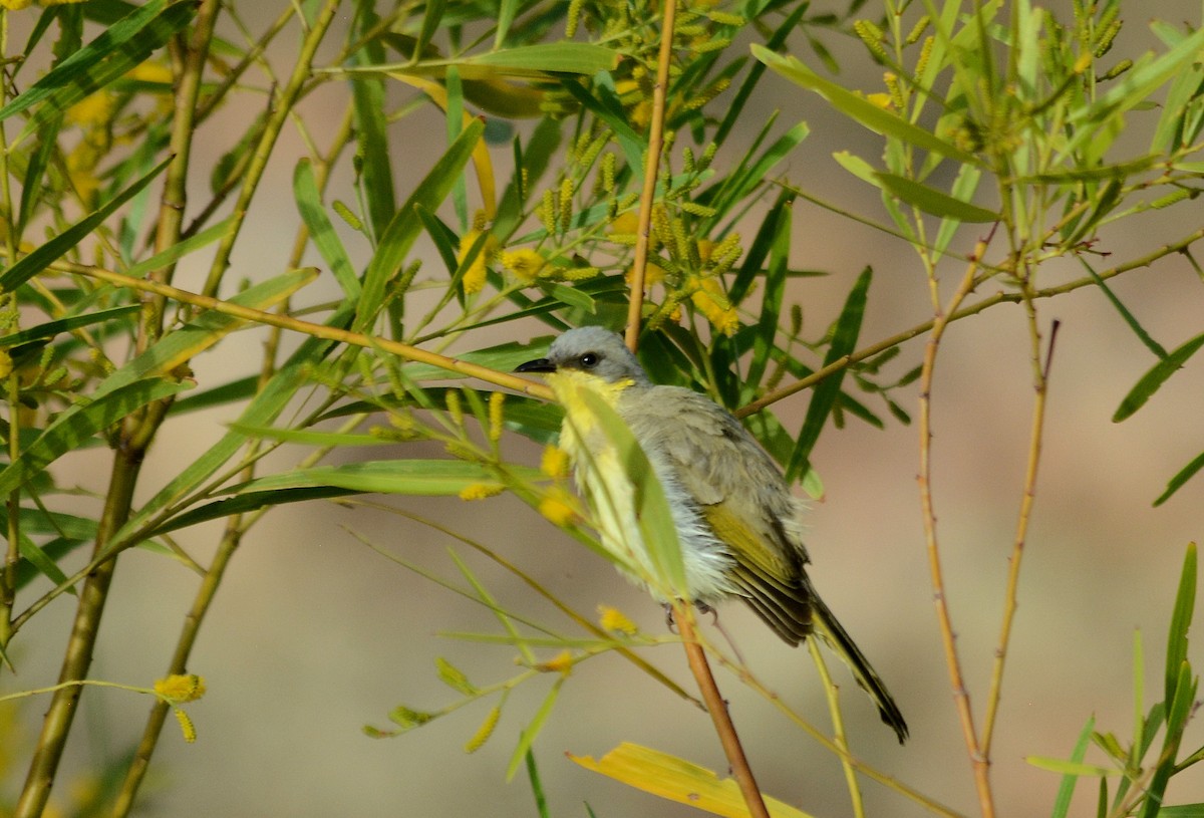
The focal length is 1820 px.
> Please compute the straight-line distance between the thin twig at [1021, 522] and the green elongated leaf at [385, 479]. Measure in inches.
about 7.2 in
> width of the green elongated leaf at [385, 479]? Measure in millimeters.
about 9 mm
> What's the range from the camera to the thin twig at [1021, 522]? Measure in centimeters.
about 51.8 cm
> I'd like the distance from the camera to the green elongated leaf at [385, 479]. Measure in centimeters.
about 53.2 cm
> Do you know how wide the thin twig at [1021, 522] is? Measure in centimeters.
about 0.3 cm
